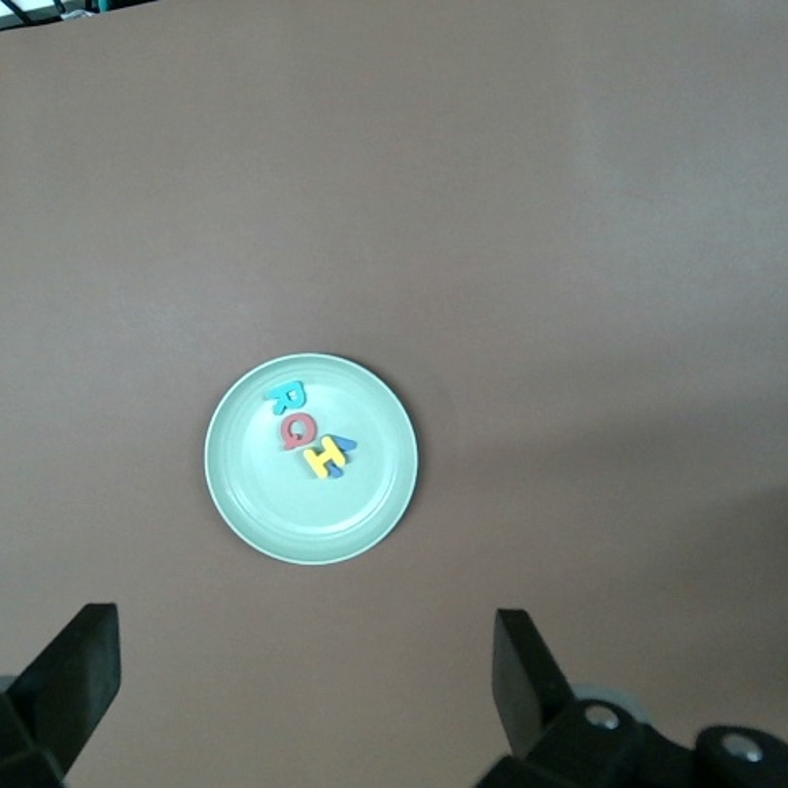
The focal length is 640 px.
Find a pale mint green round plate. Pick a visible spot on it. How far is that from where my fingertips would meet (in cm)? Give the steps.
Where the fingertips would meet: at (308, 641), depth ≈ 16.4 cm
Pale mint green round plate: at (319, 509), depth ≈ 61.6 cm
Ahead = object depth − fingertip depth = 61.6 − 16.4 = 45.2 cm
Right of the fingertips ≈ -1.8 cm
Down from the fingertips ≈ 4.3 cm
Total distance = √(ahead² + right² + down²) = √(45.2² + (-1.8)² + 4.3²) = 45.4 cm
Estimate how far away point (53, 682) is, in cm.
11.6
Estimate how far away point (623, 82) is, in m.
0.577
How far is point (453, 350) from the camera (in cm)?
60.4
